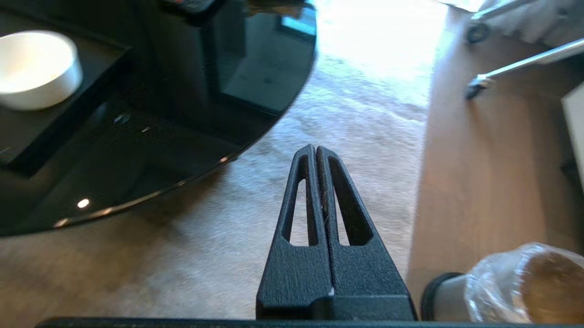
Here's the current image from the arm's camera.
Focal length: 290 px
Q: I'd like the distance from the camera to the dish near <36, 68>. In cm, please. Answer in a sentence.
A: In camera coordinates, the dish near <36, 68> has a depth of 42.7 centimetres.
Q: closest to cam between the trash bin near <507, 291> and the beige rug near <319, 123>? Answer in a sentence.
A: Comparing how far the trash bin near <507, 291> and the beige rug near <319, 123> are from the camera, the nearer is the trash bin.
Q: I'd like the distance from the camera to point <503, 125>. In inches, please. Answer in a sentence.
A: Looking through the camera, point <503, 125> is about 46.3 inches away.
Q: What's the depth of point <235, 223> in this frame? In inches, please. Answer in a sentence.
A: Measured from the camera, point <235, 223> is 31.6 inches away.
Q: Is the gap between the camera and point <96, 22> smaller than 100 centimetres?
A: Yes.
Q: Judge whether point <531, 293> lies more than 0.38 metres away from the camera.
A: Yes.
